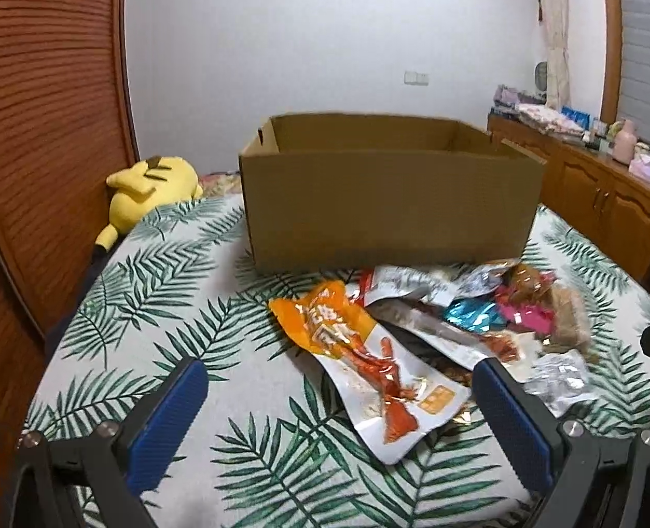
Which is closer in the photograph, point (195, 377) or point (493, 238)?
point (195, 377)

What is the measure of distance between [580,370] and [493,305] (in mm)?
96

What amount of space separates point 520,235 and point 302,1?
77.45 inches

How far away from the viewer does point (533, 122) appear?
1441mm

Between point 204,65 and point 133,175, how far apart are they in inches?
48.66

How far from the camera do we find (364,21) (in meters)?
1.55

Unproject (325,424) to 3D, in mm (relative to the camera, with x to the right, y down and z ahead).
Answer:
(-1, 101, 184)

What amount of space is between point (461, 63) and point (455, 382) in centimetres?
228.5

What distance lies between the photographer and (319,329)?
23.0 centimetres

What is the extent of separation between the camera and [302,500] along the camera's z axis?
0.457 feet

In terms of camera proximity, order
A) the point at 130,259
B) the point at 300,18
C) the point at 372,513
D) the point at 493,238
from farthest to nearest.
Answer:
the point at 300,18 → the point at 130,259 → the point at 493,238 → the point at 372,513

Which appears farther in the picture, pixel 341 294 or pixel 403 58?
pixel 403 58

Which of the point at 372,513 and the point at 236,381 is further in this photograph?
the point at 236,381

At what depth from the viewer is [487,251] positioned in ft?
1.05

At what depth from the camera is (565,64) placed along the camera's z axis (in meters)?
1.31

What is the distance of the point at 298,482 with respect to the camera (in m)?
0.15

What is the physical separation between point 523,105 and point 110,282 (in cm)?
217.6

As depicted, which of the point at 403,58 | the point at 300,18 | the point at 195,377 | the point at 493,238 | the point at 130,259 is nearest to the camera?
the point at 195,377

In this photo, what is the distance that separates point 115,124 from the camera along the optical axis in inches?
33.74

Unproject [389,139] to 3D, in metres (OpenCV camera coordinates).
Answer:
(0.100, -0.195, 0.465)

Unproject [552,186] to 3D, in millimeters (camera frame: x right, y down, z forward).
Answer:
(1272, -445, 1424)

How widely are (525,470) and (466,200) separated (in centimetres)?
26.3

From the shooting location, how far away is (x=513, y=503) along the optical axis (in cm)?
12.2
